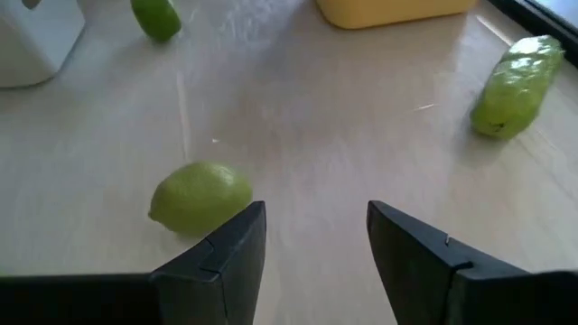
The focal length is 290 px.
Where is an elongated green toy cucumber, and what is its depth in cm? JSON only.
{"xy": [507, 109], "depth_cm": 21.2}
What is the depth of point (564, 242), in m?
0.189
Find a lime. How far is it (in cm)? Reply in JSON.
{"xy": [203, 194], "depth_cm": 17.1}
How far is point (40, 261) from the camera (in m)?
0.187
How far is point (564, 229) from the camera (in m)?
0.194
